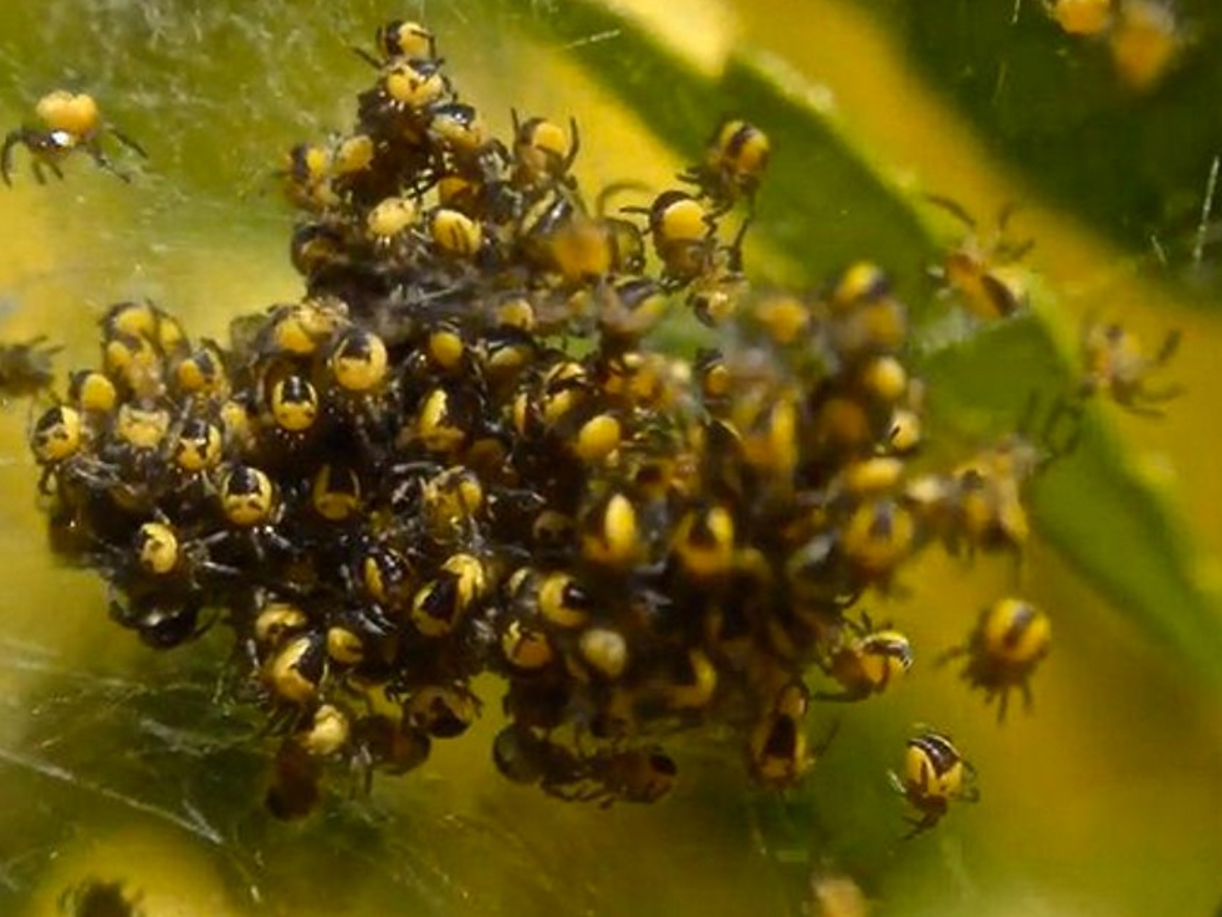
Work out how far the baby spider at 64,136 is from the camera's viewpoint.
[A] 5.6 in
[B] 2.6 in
[B] 2.6 in
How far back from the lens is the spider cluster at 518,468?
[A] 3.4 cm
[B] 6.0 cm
[B] 6.0 cm
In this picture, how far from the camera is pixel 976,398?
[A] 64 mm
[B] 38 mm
[A] 64 mm
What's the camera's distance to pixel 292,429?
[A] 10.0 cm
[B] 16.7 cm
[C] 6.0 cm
[C] 6.0 cm
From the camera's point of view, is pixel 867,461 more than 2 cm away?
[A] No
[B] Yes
[B] Yes
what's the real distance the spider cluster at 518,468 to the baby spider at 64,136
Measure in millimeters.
14 mm
